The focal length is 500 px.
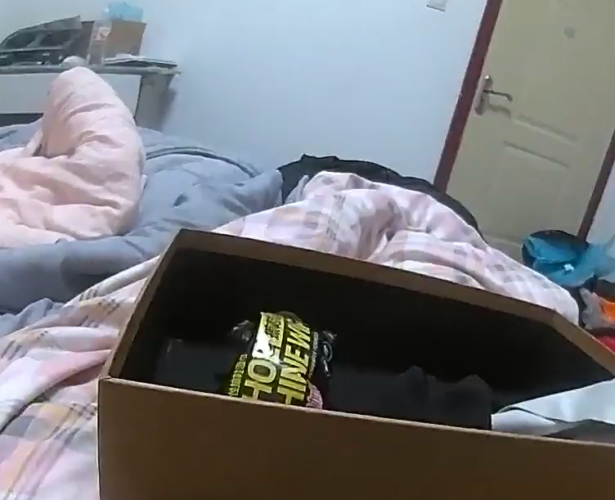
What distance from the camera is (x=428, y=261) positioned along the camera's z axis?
0.61m

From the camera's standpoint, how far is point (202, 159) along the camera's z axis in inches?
31.00

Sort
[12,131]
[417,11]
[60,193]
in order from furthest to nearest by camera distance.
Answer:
[417,11], [12,131], [60,193]

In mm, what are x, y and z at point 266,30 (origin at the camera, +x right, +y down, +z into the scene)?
(-187, -938, 1990)

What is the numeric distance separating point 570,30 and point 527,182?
82.4 cm

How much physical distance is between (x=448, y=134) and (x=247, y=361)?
2143 mm

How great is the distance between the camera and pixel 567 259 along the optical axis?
6.949 feet

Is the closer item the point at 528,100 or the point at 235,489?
the point at 235,489

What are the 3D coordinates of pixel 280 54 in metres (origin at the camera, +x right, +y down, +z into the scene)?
(-0.124, -0.838, 2.030)

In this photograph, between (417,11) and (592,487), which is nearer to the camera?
(592,487)

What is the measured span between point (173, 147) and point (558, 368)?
720 millimetres

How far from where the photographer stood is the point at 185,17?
1.92 m

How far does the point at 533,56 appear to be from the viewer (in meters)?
2.09

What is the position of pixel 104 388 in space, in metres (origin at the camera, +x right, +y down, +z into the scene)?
(-0.059, 0.036, 0.132)

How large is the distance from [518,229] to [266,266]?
2.31m

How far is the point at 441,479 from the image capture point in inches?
6.24

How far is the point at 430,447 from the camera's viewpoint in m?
0.15

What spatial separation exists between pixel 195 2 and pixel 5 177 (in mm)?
1676

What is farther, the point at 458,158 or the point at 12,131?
the point at 458,158

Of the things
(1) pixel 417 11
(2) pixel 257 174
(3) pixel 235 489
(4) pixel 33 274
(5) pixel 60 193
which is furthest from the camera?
(1) pixel 417 11

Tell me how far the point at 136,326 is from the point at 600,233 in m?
2.67

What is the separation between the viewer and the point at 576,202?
237.3 centimetres

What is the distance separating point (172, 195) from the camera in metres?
0.61
